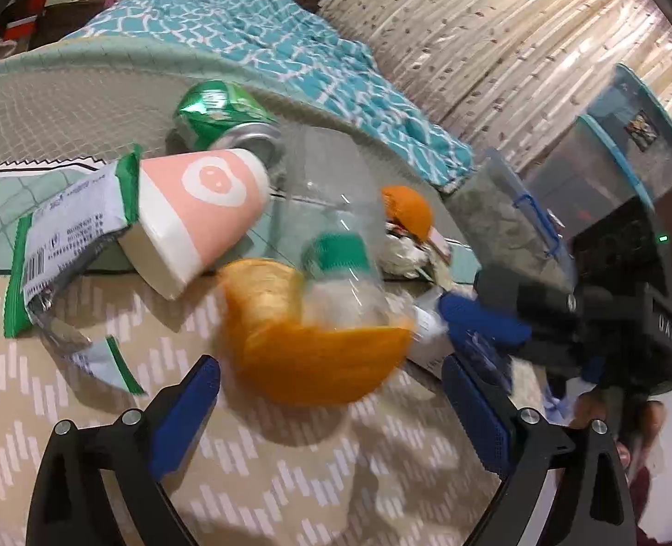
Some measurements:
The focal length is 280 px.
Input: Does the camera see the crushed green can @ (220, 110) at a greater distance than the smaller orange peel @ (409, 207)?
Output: nope
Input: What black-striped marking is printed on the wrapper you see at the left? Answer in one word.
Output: Barcode
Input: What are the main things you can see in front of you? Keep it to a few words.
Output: Orange peels, paper cup, wrapper, green can, clear plastic bottle
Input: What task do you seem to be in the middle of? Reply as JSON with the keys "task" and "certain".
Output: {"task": "picking up or sorting pieces of trash", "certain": false}
